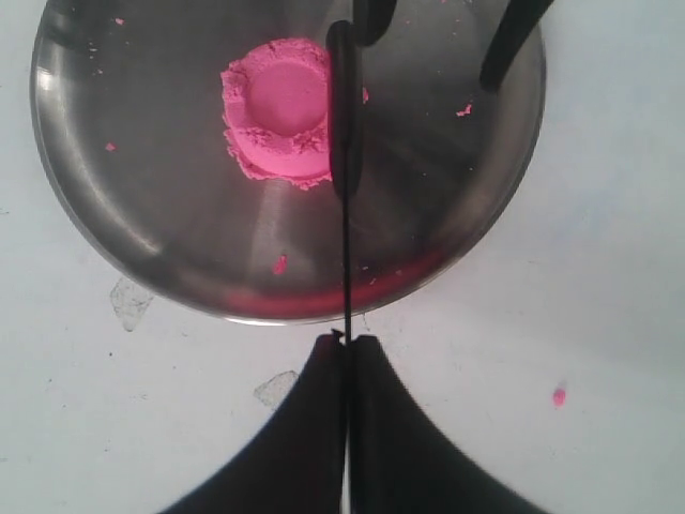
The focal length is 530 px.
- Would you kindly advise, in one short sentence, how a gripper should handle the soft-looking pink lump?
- Grip it gently from the sides so that it isn't squashed or broken apart.
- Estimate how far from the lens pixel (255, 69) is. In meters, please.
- About 0.253 meters
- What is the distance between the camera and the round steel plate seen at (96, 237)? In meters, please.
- About 0.257 meters
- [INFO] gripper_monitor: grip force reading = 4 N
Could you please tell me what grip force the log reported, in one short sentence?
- The log reported a grip force of 4 N.
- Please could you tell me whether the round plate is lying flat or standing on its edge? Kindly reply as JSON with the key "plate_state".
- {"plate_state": "lying flat"}
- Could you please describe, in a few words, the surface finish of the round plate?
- Smooth, shiny metal
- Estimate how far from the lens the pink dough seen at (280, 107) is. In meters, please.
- About 0.251 meters
